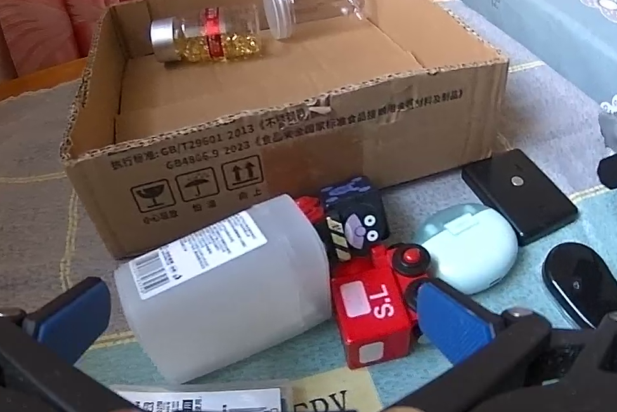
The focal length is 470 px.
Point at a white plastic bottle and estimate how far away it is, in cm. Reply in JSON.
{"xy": [240, 286], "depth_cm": 18.0}
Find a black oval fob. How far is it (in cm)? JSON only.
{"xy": [578, 277], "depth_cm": 20.2}
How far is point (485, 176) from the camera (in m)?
0.27
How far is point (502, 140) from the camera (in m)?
0.30
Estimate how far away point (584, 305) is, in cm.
18.9
